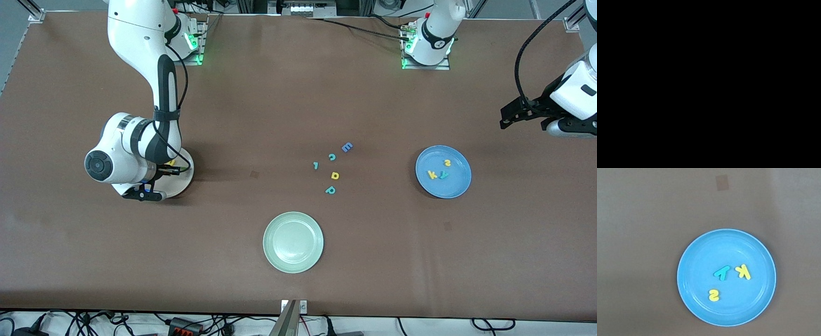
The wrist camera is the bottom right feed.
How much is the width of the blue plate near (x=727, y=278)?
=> 7.8 in
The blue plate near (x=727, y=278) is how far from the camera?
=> 22.1 in
